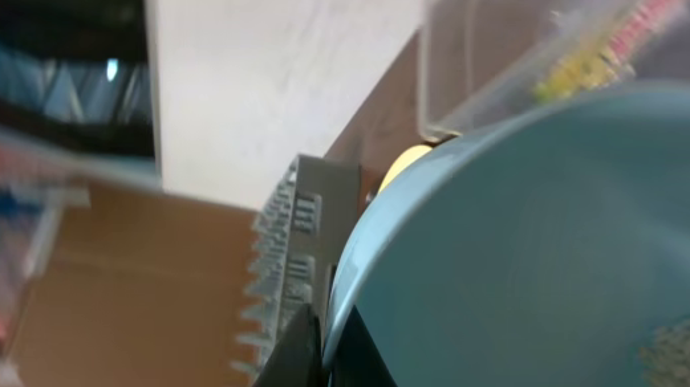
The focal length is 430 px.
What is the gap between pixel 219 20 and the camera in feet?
1.957

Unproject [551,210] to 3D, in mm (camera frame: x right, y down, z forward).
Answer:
(61, 5, 132)

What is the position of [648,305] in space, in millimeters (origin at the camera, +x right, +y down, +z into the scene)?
(96, 35, 142)

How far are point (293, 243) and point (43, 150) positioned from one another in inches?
37.64

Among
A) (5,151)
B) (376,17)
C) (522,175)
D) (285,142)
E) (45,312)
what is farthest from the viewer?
(5,151)

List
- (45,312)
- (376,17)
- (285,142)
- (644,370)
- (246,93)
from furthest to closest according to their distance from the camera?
(45,312) → (285,142) → (246,93) → (376,17) → (644,370)

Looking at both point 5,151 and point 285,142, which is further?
point 5,151

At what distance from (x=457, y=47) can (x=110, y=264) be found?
110.3 cm

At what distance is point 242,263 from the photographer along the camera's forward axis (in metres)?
1.201

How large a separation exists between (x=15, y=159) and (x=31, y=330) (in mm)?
462

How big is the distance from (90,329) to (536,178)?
118.6 centimetres

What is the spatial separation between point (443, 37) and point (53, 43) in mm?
1141

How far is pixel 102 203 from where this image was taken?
1148 millimetres

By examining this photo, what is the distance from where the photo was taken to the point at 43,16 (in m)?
0.973

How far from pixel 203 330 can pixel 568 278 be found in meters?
1.110

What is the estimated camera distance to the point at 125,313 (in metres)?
1.069

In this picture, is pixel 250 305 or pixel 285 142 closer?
pixel 285 142

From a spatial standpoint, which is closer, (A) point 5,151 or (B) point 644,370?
(B) point 644,370

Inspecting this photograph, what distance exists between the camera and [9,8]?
95.9 centimetres

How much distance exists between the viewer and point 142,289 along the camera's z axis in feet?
3.614

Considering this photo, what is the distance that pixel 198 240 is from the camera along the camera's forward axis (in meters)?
1.191

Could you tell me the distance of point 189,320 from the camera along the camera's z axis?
1.107 m

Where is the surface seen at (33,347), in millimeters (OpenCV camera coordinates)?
(-739, 368, 983)
